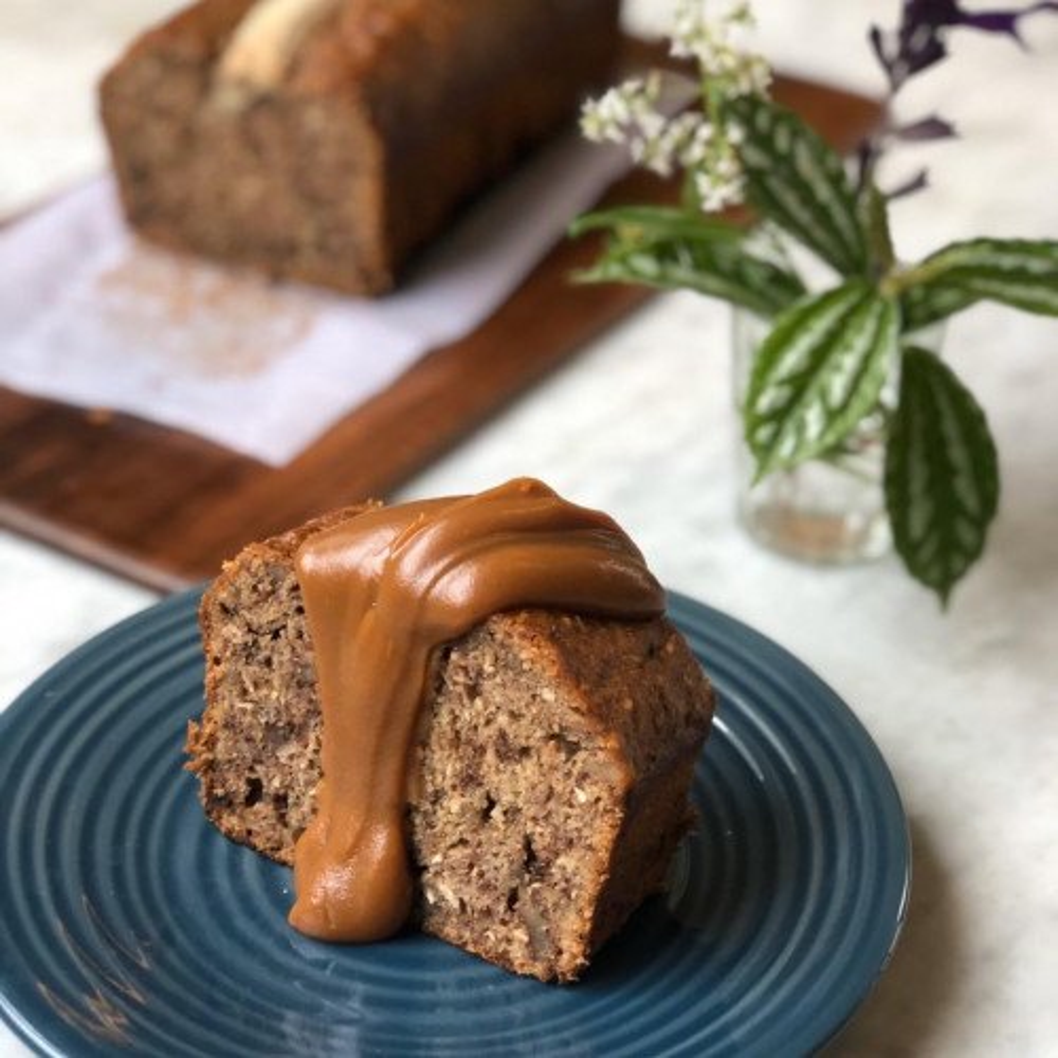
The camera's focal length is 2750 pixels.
camera-to-loaf of banana bread at (483, 758) distance ... 60.7 cm
depth reading for the green striped leaf at (938, 475) ... 72.5 cm
farther from lens, the glass vase or the spot at (96, 720) ... the glass vase
depth of the spot at (779, 424) ... 69.7 cm
estimated depth of the spot at (714, 587) ... 77.4 cm
